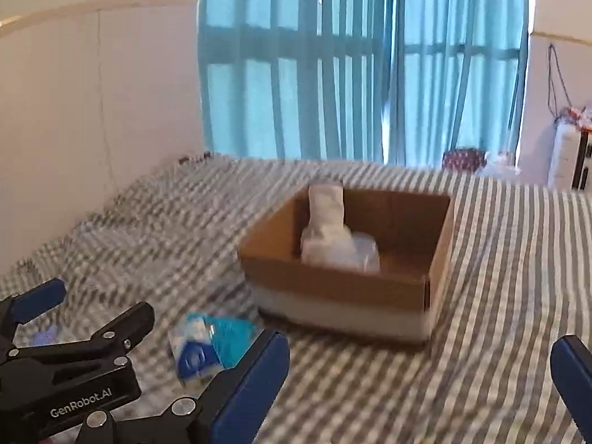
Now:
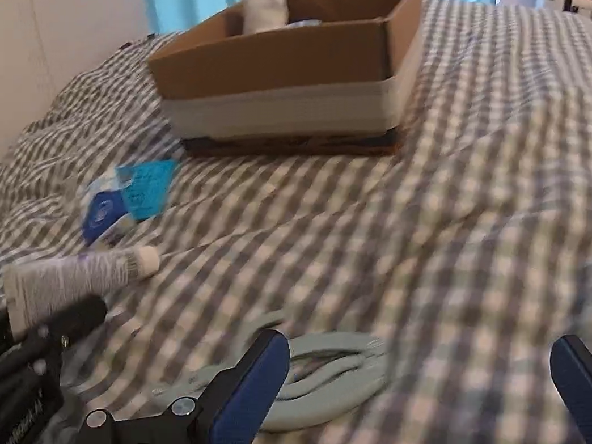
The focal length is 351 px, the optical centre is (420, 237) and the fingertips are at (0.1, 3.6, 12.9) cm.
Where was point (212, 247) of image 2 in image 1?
[298, 410]
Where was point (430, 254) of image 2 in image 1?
[445, 434]
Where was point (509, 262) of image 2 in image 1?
[493, 443]
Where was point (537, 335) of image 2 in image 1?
out of view
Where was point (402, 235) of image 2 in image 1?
[429, 422]
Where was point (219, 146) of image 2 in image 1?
[292, 323]
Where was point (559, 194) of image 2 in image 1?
[532, 398]
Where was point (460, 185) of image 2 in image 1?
[467, 392]
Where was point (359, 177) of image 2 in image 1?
[400, 371]
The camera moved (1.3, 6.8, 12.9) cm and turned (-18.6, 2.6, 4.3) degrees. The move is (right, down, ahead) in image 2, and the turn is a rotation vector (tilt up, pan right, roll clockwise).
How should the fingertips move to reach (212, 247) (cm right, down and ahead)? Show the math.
Same point in image 1: (298, 410)
Lens distortion: too large to triangulate
Depth by eye ≈ 19.9 cm
Right of the camera ≈ -13.6 cm
Down from the camera ≈ 0.6 cm
From the fingertips = (right, down, depth) - fingertips = (-13.6, 0.6, 19.9) - (0.1, 3.6, 12.9) = (-13.7, -3.0, 7.0) cm
Between the fingers? no
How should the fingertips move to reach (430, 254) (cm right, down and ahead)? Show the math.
Same point in image 1: (445, 434)
Lens distortion: too large to triangulate
Depth by eye ≈ 19.4 cm
Right of the camera = (x - centre x) × depth / focal length = (430 - 420) × 19.4 / 351 = 0.6 cm
Down from the camera = (y - centre y) × depth / focal length = (254 - 237) × 19.4 / 351 = 0.9 cm
From the fingertips = (right, down, depth) - fingertips = (0.6, 0.9, 19.4) - (0.1, 3.6, 12.9) = (0.5, -2.7, 6.5) cm
Between the fingers? no
